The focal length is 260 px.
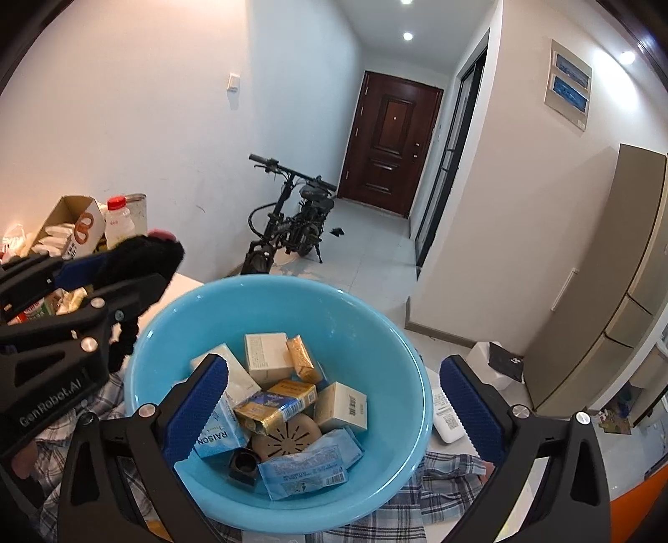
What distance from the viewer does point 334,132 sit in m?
2.701

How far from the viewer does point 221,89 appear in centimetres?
88.5

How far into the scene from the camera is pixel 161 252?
11.8cm

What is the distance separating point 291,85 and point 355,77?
1835 mm

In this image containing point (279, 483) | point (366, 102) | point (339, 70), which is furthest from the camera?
point (366, 102)

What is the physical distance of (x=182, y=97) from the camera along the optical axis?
0.704m

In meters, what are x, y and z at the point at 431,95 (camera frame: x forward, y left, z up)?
(2.781, -1.405, 2.682)

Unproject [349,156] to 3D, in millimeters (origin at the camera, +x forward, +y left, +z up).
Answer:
(3568, -239, 1899)

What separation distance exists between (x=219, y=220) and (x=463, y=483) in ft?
5.050

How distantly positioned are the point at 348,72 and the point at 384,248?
220.2 centimetres

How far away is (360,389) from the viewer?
30.9 centimetres

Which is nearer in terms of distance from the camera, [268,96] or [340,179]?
[268,96]

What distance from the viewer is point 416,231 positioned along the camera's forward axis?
10.075ft

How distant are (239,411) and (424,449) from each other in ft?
0.614

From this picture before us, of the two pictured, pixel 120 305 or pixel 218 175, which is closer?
pixel 120 305

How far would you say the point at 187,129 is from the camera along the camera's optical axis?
2.733ft

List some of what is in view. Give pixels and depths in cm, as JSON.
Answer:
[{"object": "white box", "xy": [449, 422], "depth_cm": 31.1}, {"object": "blue basin", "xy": [376, 334], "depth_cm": 30.8}, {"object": "small black cap", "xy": [242, 464], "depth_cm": 20.0}, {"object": "light blue snack packet", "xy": [309, 464], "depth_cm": 19.0}, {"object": "toy", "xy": [138, 255], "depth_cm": 10.6}, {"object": "tan round lid", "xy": [286, 439], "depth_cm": 24.0}]

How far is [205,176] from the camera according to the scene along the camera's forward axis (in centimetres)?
109.1
